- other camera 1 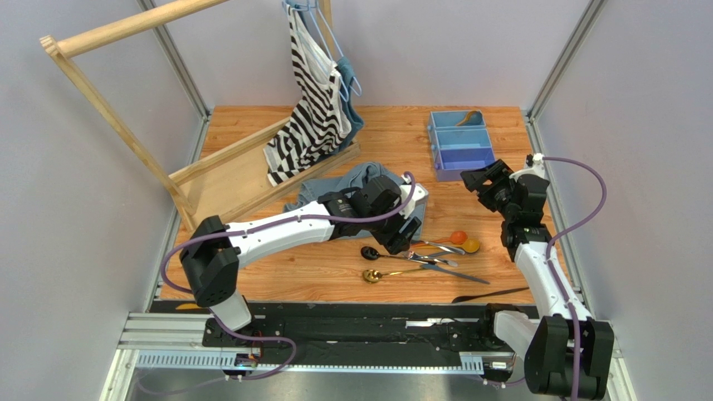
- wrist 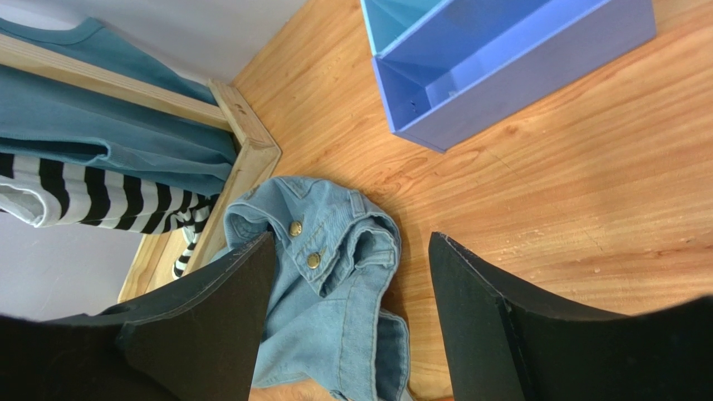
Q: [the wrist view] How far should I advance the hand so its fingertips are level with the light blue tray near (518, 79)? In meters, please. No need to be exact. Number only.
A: 0.13
